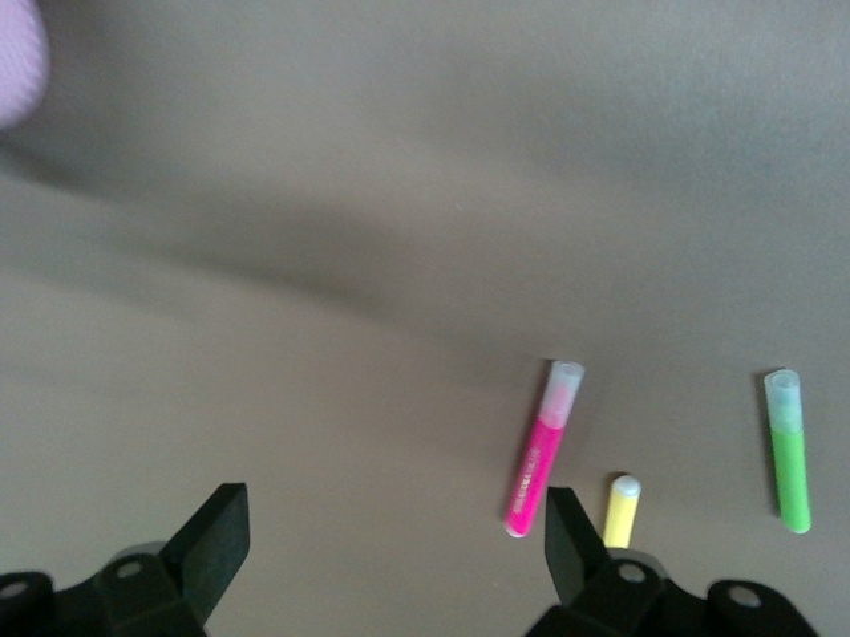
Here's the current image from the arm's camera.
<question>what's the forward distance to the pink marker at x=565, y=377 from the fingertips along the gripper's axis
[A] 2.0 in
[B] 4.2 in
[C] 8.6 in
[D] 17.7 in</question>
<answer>B</answer>
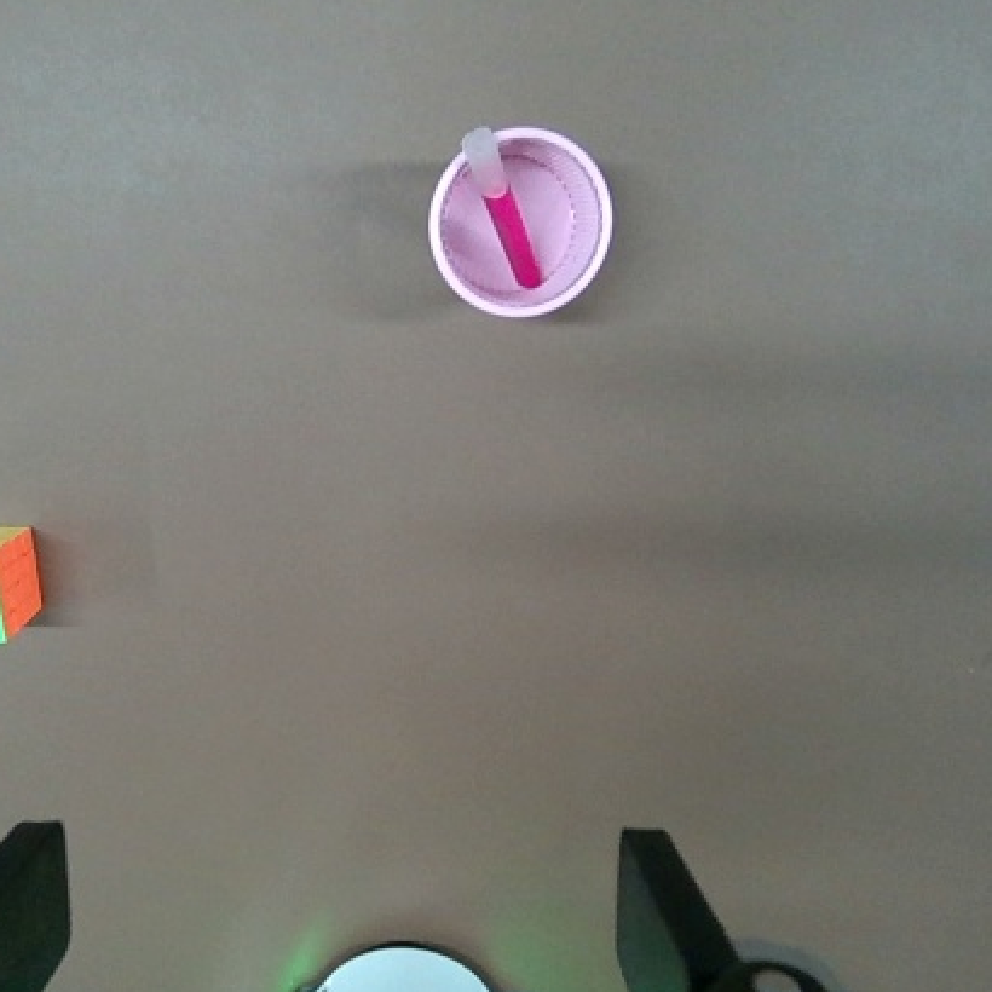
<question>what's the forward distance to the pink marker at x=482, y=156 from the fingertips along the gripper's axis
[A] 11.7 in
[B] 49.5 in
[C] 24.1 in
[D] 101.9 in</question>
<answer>A</answer>
